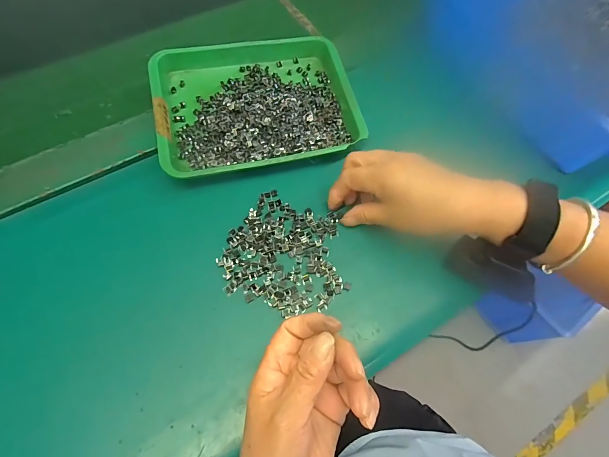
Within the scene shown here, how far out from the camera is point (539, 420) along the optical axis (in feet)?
3.04

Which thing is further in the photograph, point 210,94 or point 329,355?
point 210,94

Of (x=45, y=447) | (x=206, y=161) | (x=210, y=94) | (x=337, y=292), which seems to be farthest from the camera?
(x=45, y=447)

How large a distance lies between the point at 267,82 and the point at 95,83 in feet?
0.69

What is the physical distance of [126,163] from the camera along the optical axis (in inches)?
13.72

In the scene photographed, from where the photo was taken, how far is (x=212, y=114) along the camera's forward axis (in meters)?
0.36

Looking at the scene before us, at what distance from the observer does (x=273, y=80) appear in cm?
38.9

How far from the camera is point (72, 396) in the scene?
45.3 centimetres

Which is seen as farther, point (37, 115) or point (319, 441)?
point (37, 115)

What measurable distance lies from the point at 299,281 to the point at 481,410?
3.114 ft

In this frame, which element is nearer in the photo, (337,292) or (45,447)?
(337,292)

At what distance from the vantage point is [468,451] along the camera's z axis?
1.285ft

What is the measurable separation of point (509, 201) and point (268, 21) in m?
0.41

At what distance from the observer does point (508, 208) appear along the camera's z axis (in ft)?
0.81

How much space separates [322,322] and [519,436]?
3.416 ft

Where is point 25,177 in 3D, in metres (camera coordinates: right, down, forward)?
(-0.288, -0.053, 0.339)

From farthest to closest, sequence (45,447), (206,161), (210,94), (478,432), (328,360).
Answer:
(478,432) → (45,447) → (210,94) → (206,161) → (328,360)

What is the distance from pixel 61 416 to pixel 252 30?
582 mm

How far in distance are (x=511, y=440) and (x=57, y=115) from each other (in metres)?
1.24

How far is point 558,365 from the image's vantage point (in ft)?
3.21

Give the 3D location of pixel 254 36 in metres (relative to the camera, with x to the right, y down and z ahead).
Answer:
(-0.070, -0.268, 0.459)

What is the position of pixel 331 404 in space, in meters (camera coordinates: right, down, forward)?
(0.020, 0.128, 0.240)

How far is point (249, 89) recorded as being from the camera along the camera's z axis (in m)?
0.38
